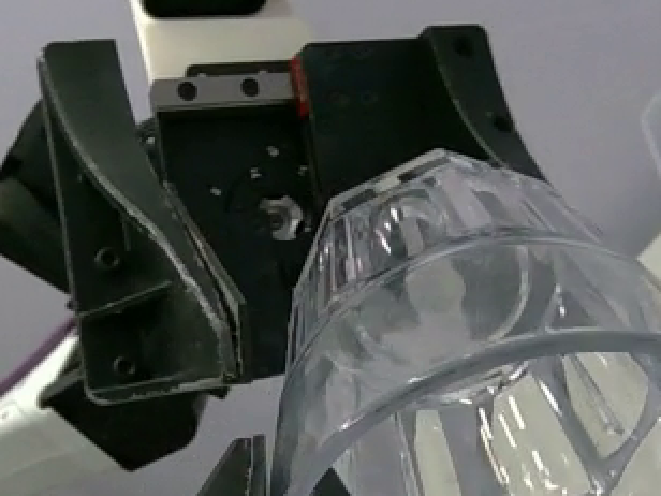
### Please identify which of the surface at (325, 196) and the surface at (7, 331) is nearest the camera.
surface at (325, 196)

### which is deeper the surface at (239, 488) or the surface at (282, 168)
surface at (282, 168)

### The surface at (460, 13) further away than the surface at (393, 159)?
Yep.

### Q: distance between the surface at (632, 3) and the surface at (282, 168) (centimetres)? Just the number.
50.8

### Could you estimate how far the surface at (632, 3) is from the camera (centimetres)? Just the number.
68.2

